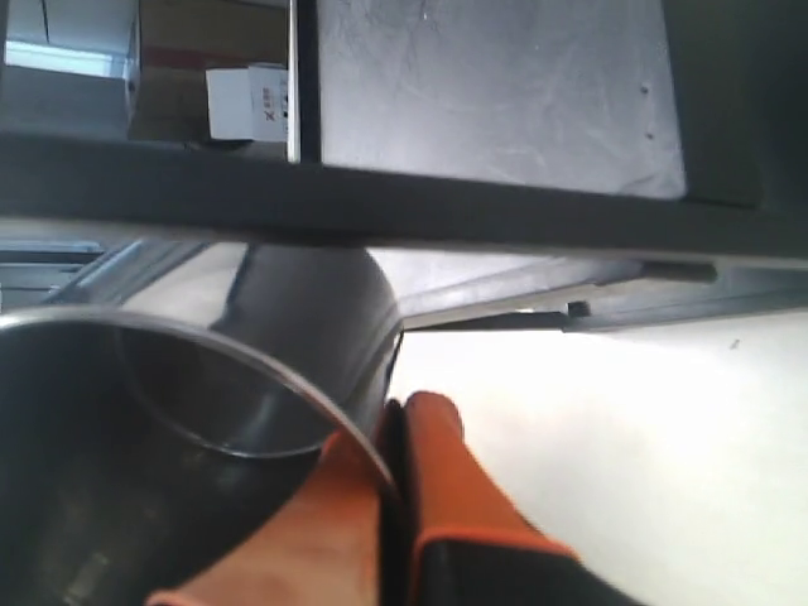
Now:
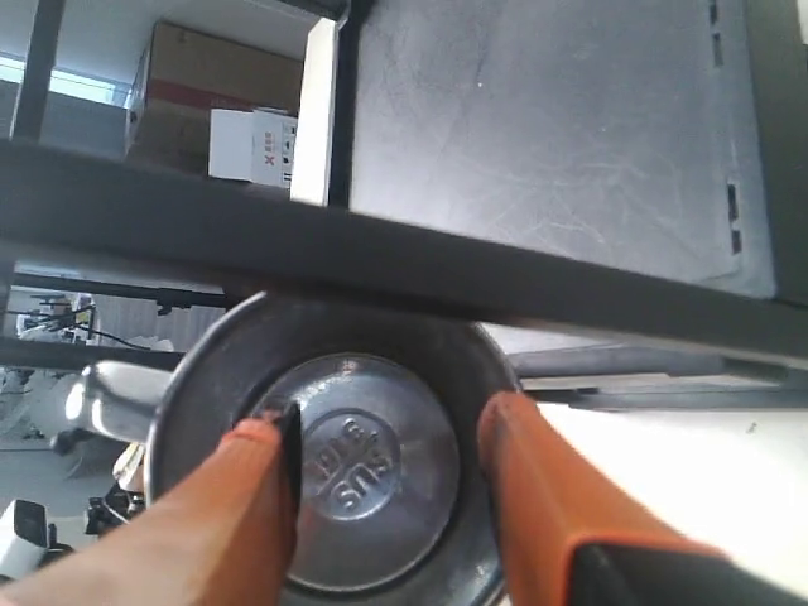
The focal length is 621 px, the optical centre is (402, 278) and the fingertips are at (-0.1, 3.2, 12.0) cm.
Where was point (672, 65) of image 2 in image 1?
out of view
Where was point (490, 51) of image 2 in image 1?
out of view
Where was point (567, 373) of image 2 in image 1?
[515, 295]
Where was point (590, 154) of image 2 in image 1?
[527, 76]
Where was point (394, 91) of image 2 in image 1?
[351, 33]
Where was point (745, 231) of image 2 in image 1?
[658, 134]
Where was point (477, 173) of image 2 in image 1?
[429, 107]
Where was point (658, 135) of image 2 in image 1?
[586, 49]
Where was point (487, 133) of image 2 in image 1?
[436, 64]
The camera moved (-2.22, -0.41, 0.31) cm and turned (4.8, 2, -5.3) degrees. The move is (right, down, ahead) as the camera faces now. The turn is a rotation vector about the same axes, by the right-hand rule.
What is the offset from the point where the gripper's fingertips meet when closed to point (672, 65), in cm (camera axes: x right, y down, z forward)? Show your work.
Match in image 1: out of view, so can't triangulate
Estimated depth ≈ 16.7 cm
Right of the camera = (x - centre x) · depth / focal length = (672 - 402) · 16.7 / 621 = 7.3 cm
Down from the camera = (y - centre y) · depth / focal length = (65 - 278) · 16.7 / 621 = -5.7 cm
Offset = (right, down, depth) - fingertips = (7.3, -5.7, 16.7) - (-0.1, 3.2, 12.0) = (7.4, -8.9, 4.7) cm
If I closed now, would that point be between the fingertips? no
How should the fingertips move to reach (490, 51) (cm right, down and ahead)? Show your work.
Match in image 1: out of view, so can't triangulate
Estimated depth ≈ 24.9 cm
Right of the camera = (x - centre x) · depth / focal length = (490 - 402) · 24.9 / 621 = 3.5 cm
Down from the camera = (y - centre y) · depth / focal length = (51 - 278) · 24.9 / 621 = -9.1 cm
Offset = (right, down, depth) - fingertips = (3.5, -9.1, 24.9) - (-0.1, 3.2, 12.0) = (3.6, -12.3, 12.9) cm
If I closed now, would that point be between the fingertips? no
